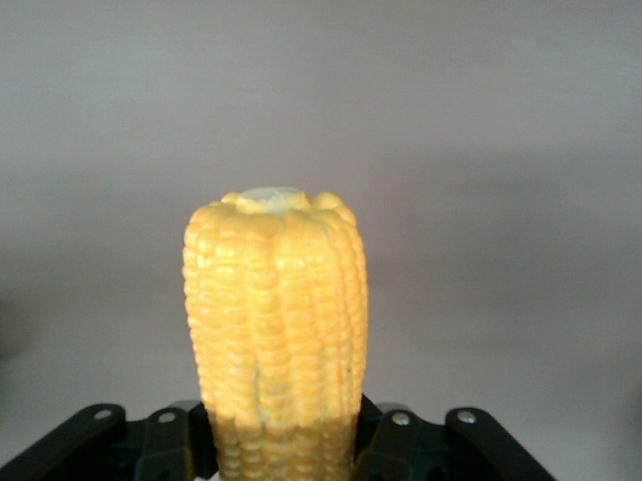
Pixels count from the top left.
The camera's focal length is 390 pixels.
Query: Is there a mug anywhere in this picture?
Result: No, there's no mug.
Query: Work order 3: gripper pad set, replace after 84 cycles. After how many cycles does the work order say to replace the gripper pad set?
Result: 84 cycles
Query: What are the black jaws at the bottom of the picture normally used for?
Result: They are used for gripping and holding things.
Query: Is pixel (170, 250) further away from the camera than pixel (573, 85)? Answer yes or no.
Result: Yes.
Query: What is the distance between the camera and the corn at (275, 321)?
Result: Roughly 111 mm from the viewpoint.
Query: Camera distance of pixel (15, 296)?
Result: That's 397 mm.
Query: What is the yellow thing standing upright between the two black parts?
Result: It is a piece of corn on the cob.
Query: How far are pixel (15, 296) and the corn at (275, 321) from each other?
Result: That's roughly 419 mm.
